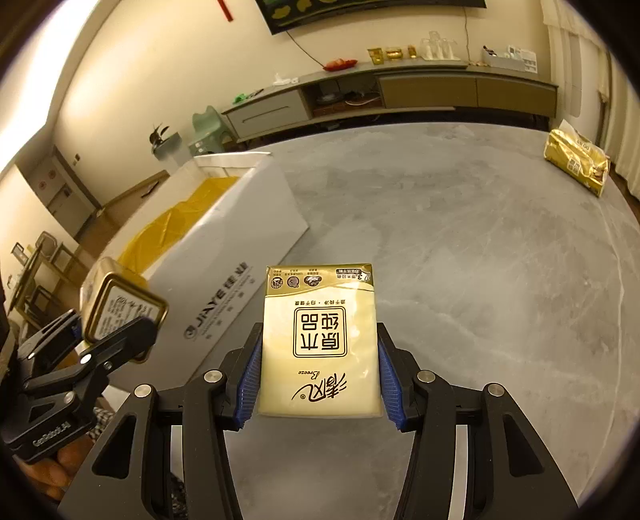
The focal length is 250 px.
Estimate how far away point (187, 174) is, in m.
0.371
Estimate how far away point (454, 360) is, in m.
0.177
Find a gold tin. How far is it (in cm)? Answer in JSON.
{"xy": [114, 295], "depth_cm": 9.9}
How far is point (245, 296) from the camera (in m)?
0.282
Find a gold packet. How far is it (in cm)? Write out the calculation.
Pixel: (319, 335)
Edge pixels: (263, 340), (377, 340)
Size in the image = 377 - 263 = 114 px
True size ~ 5.0 cm
Depth = focal length * true size / size in the image = 250 * 5.0 / 114 = 11.0 cm
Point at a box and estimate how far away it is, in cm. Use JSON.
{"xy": [207, 277], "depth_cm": 23.0}
